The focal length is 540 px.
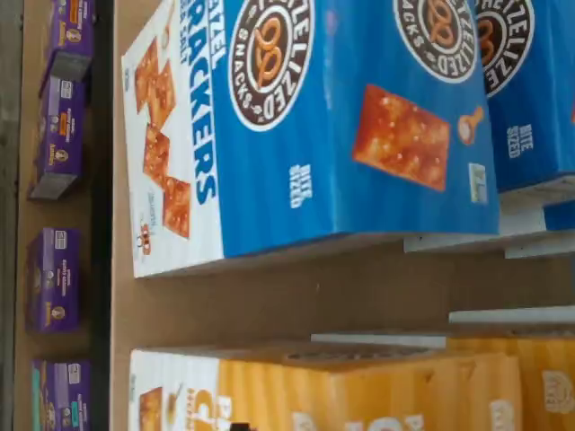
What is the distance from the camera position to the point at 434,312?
45.5cm

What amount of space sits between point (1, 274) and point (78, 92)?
36.7 centimetres

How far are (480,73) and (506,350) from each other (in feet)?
0.415

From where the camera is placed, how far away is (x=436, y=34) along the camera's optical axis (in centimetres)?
18.0

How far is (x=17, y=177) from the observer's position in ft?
3.081

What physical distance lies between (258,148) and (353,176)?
5.1 centimetres

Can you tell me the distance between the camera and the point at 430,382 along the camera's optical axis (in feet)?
0.503

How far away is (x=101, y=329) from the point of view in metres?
0.351

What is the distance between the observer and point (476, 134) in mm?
185

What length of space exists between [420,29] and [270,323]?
243mm

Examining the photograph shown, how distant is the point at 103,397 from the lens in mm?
337

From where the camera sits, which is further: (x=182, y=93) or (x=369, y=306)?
(x=369, y=306)

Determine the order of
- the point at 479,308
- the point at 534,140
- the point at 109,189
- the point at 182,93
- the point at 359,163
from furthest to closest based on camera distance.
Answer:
the point at 479,308, the point at 109,189, the point at 182,93, the point at 534,140, the point at 359,163

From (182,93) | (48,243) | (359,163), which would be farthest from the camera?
(48,243)

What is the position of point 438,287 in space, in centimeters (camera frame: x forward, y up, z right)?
(46.5, -5.4, 12.3)

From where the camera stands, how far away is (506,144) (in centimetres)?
24.2

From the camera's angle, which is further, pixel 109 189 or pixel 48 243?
pixel 48 243

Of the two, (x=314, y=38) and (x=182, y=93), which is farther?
(x=182, y=93)

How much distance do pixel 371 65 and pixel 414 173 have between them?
0.036 m

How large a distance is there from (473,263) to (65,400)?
0.543 meters

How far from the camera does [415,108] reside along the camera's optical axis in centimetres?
17.0

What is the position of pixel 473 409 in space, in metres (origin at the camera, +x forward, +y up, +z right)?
(0.160, -0.054, 0.052)

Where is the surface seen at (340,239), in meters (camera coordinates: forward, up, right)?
(0.179, -0.005, 0.015)
